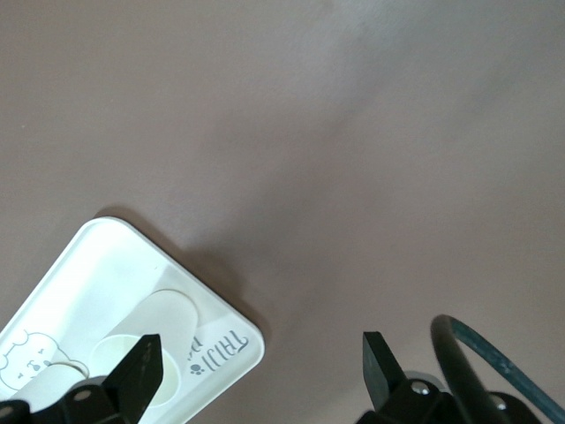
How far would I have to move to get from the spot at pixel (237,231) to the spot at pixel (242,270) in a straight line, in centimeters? Just about 4.1 cm.
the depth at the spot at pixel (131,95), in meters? Roughly 0.284 m from the viewpoint.
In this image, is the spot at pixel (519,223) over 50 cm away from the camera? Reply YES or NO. NO
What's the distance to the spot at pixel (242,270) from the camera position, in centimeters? About 33.2 cm.
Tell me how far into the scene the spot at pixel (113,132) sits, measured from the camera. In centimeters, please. The depth is 29.6 cm.
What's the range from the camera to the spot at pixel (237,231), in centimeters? 31.9 cm or so.
